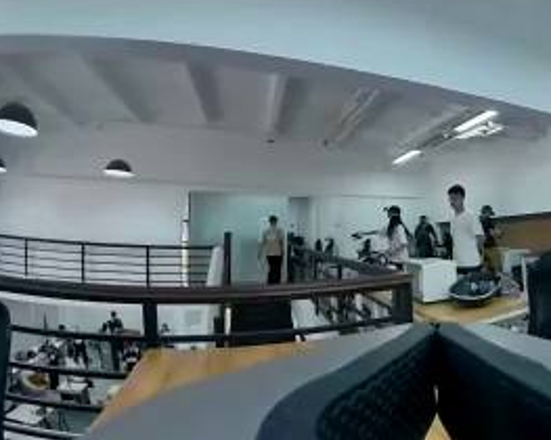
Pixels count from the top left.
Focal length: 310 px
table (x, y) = [185, 374]
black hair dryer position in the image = no black hair dryer in view
